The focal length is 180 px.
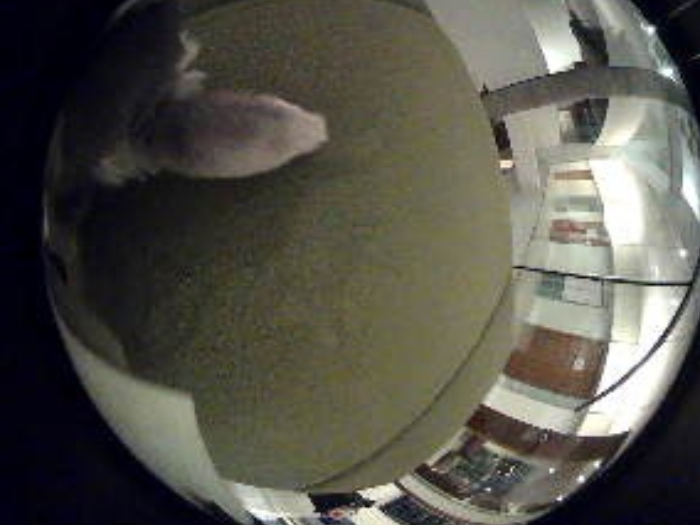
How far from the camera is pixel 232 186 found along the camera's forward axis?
7.6cm

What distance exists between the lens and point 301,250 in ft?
0.329

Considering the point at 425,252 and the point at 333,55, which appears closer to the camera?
the point at 333,55

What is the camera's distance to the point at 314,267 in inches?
4.22

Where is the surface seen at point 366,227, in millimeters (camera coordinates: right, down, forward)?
(10, -23, 121)

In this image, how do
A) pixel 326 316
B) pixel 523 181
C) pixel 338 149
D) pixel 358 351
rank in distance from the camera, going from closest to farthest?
pixel 338 149, pixel 326 316, pixel 358 351, pixel 523 181

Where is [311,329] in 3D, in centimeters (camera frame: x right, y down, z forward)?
(-2.5, 4.3, 11.9)

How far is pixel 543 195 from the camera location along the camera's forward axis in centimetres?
241.0

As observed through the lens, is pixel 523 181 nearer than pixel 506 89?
No

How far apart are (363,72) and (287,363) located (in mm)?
210

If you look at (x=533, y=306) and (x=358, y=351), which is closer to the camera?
(x=358, y=351)

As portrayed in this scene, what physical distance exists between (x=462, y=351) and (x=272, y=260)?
0.321m

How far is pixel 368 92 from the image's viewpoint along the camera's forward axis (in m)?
0.095

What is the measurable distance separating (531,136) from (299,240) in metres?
5.058

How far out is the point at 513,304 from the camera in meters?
0.418

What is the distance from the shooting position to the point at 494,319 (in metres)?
0.328

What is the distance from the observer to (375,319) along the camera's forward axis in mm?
146

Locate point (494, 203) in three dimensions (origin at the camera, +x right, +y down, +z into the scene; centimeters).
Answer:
(23.0, -8.5, 22.9)

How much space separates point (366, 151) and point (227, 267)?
105 millimetres

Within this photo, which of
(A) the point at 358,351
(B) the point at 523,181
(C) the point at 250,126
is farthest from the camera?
(B) the point at 523,181

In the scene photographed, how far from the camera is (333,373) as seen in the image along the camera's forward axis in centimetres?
13.7

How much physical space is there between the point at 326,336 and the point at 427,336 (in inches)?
4.93

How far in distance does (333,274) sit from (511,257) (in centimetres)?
42.3
